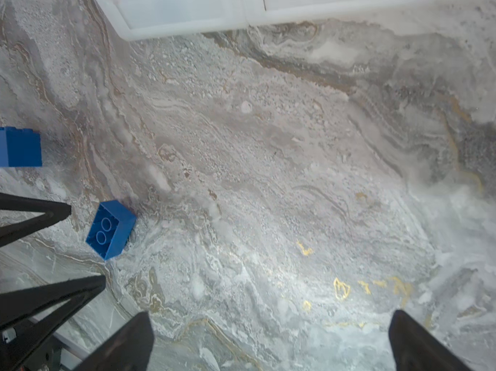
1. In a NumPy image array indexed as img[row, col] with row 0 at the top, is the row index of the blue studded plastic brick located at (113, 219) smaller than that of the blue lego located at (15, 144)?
No
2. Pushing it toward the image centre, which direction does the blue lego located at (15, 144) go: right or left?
Right
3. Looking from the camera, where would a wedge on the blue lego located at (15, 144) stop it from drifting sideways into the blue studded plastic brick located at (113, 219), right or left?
Right
